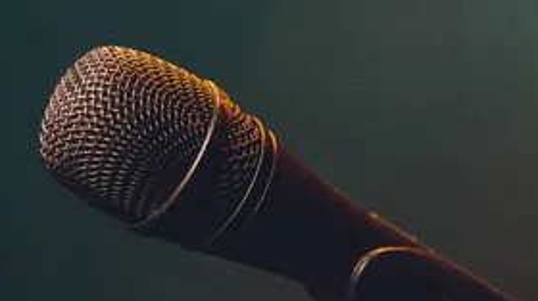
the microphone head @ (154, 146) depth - 16.3in.
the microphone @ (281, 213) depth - 16.7in.
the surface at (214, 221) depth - 16.4in.
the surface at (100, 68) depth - 16.7in.
